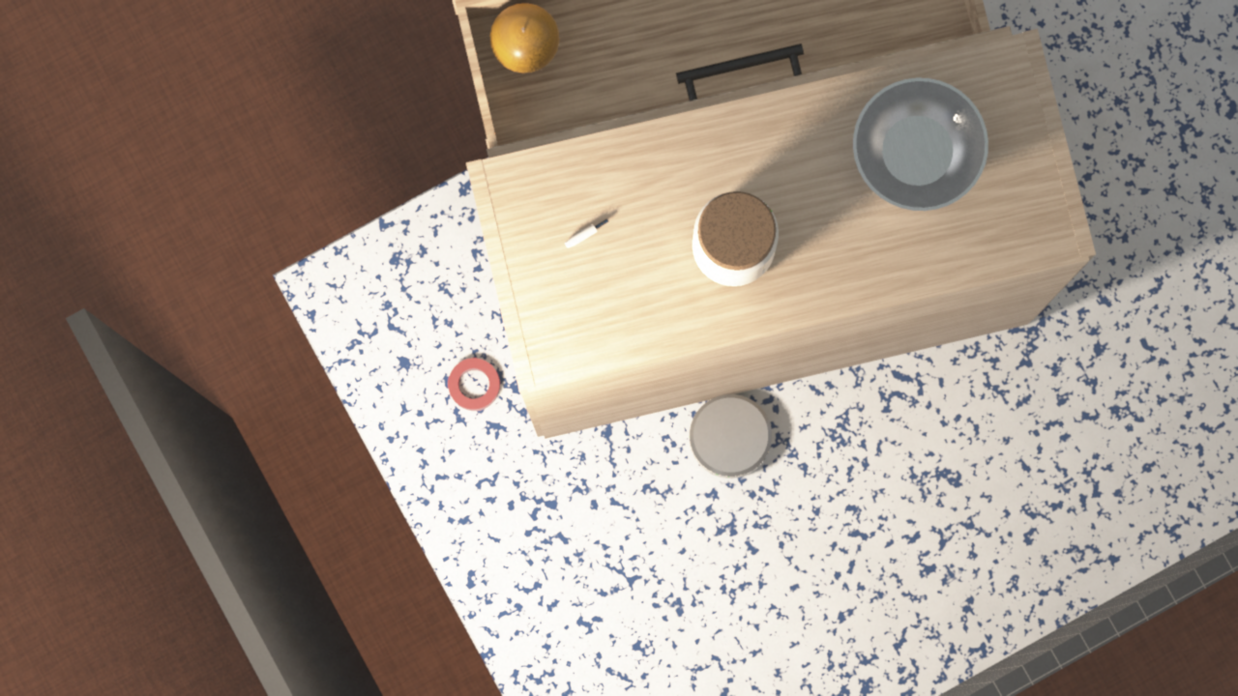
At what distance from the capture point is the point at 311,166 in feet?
13.66

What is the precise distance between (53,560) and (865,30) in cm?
154.8

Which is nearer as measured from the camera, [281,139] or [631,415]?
[631,415]

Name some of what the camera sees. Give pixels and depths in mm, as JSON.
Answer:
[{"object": "plug", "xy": [584, 234], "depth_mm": 2839}, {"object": "bowl", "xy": [920, 144], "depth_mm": 2849}]

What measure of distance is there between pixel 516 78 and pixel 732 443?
18.33 inches

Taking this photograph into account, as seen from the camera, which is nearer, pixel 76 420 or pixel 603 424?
pixel 603 424

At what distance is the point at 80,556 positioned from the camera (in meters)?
4.11

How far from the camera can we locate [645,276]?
2.84 meters

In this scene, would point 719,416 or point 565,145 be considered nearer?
point 565,145

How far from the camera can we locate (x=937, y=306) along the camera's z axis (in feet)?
9.61

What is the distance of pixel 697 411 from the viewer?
326.0cm

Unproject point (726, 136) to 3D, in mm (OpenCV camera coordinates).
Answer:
(97, -190, 2856)

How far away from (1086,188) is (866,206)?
0.54 meters

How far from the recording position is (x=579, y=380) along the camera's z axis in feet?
9.29

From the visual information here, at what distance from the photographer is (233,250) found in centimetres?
415.1

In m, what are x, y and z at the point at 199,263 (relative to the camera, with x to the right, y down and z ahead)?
(-0.549, -0.111, 4.149)

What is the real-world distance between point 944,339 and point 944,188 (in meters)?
0.44

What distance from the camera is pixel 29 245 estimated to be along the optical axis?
4154 mm
